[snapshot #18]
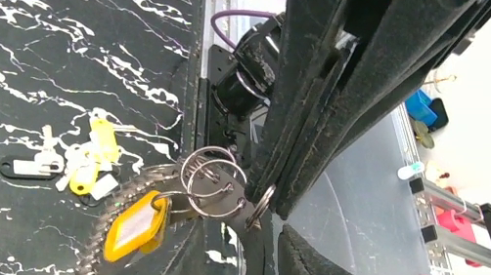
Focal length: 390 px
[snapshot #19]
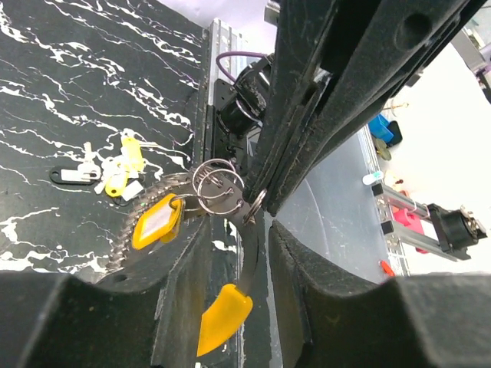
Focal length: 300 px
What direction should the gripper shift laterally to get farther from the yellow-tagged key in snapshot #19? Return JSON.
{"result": "right"}
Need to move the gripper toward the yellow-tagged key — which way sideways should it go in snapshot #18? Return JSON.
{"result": "left"}
